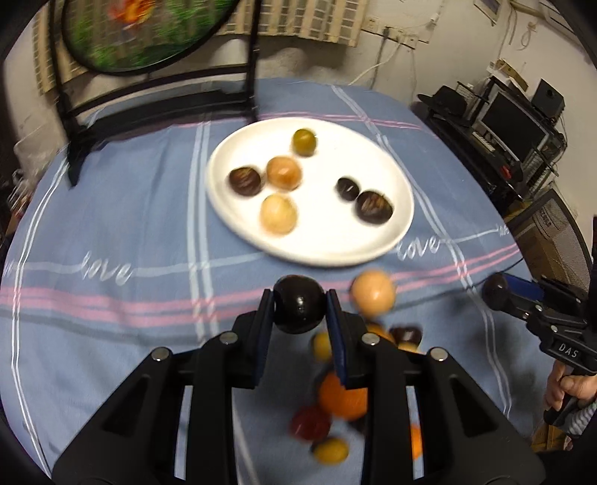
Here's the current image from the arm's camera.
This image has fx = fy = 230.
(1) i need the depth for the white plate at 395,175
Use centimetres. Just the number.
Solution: 29.7
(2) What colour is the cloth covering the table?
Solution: The cloth is mostly blue.
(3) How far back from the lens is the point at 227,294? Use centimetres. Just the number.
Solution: 19.9
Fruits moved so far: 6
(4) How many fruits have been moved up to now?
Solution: So far, 6 fruits have been moved.
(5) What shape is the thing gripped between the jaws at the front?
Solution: Round, like a ball
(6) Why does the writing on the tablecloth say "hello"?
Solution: It actually says "love"
